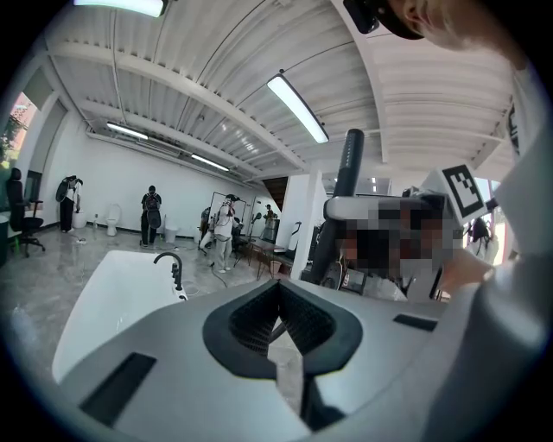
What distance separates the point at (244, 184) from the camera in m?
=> 5.29
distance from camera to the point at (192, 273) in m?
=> 2.06
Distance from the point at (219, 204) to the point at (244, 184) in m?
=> 2.09
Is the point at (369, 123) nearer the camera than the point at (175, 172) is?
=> Yes.
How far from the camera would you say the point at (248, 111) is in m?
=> 1.78
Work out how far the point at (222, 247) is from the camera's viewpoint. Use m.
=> 2.60
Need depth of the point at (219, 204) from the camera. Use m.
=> 3.48
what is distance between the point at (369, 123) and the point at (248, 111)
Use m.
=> 1.89
